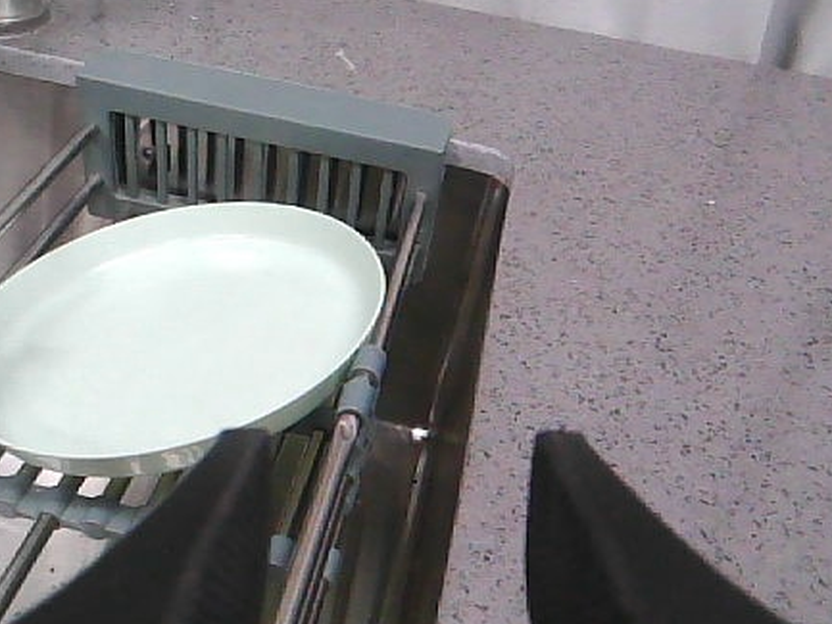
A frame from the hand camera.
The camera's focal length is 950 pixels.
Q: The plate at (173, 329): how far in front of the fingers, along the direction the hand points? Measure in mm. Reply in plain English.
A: Depth-wise, along the approach, the plate at (173, 329) lies in front of the fingers by 290 millimetres.
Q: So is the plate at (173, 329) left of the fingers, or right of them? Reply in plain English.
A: Relative to the gripper, the plate at (173, 329) is on the left.
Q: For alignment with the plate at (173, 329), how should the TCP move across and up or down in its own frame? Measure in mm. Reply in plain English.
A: Aligning the claw with the plate at (173, 329) in the tool frame takes 101 millimetres left and 113 millimetres down.
